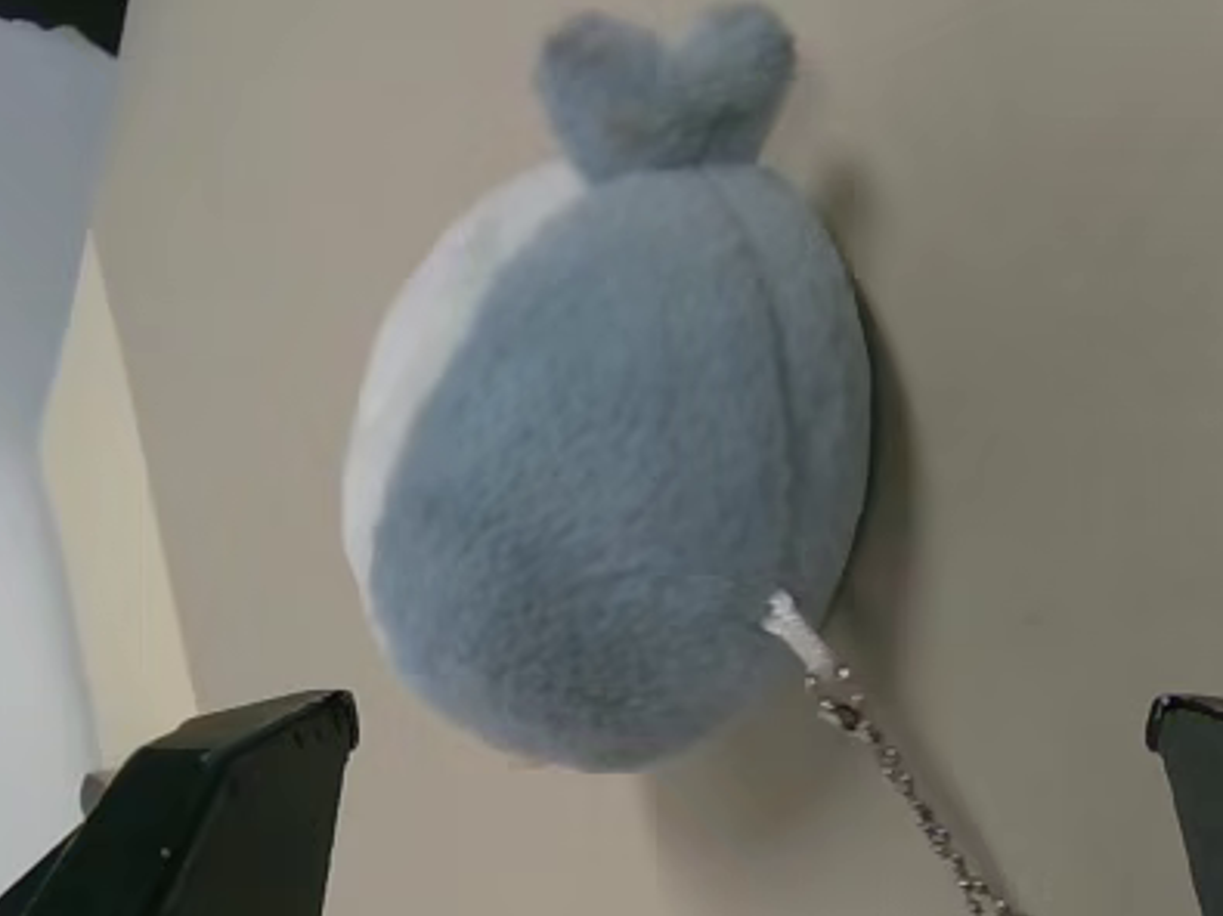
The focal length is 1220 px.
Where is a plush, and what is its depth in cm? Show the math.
Position in the image: (611, 447)
Endpoints: (606, 20), (606, 769)
Apparent span = 769 − 20 = 749 px
True span ≈ 9.8 cm
Depth = focal length × true span / apparent span = 1220 × 9.8 / 749 = 16.0 cm
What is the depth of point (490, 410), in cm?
14.6
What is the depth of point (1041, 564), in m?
0.151
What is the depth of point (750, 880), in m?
0.199
